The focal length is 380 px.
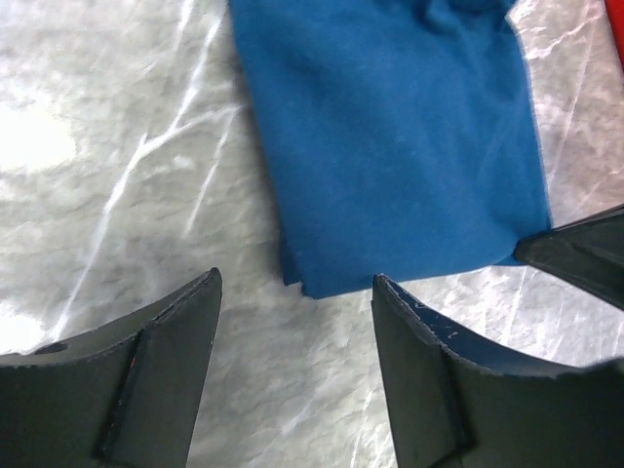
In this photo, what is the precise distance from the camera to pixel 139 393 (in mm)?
81

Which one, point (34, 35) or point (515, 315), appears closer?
point (34, 35)

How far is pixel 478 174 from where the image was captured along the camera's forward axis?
9.29 inches

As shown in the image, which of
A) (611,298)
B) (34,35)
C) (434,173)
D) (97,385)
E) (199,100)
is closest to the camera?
(97,385)

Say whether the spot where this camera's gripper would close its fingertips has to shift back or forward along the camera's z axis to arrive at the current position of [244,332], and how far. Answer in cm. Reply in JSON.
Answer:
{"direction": "forward", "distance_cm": 2.6}

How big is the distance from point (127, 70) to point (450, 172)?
6.64 inches

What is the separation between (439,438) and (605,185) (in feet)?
1.392

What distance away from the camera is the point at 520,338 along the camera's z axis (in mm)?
306

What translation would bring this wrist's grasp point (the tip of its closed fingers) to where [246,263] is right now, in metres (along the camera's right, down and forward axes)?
(-0.023, -0.005, 0.025)

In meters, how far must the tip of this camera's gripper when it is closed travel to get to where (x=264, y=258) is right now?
0.034

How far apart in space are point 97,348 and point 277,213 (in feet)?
0.379

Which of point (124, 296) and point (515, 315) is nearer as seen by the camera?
point (124, 296)

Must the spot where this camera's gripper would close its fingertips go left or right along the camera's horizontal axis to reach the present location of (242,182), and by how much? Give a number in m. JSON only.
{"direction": "left", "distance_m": 0.025}

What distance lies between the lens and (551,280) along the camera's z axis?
1.082 ft

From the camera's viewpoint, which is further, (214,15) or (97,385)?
(214,15)

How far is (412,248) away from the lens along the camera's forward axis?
0.666 feet

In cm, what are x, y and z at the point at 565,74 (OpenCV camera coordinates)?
(22.1, -14.0, 32.7)

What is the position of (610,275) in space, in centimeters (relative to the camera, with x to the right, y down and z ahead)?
(18.1, 2.3, 22.7)

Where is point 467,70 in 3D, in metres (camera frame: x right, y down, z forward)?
(0.092, -0.098, 0.223)

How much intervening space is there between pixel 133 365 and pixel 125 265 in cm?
7.9

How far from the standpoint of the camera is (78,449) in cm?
6.5

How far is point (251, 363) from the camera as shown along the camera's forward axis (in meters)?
0.178

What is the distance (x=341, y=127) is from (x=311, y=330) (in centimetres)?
10.1

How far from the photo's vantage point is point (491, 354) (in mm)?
72

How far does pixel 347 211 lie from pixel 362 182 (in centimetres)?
1.6

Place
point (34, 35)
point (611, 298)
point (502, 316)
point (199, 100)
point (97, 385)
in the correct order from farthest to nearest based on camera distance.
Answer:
1. point (502, 316)
2. point (611, 298)
3. point (199, 100)
4. point (34, 35)
5. point (97, 385)

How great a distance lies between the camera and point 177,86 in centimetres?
15.4
